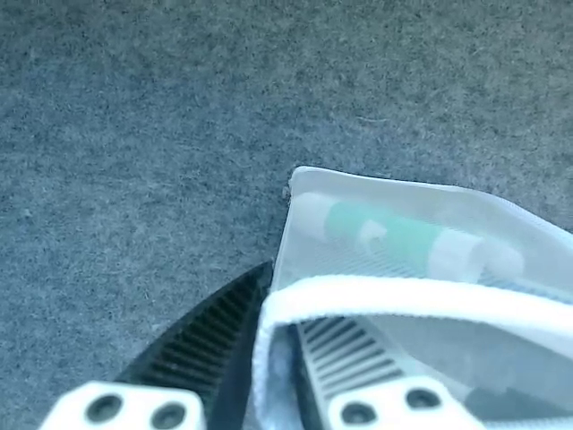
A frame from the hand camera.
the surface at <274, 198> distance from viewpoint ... 0.281 m.
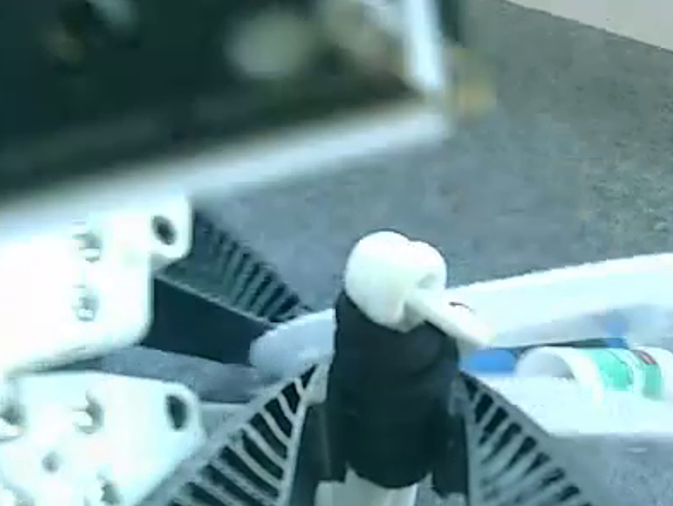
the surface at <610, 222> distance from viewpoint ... 0.378 m.
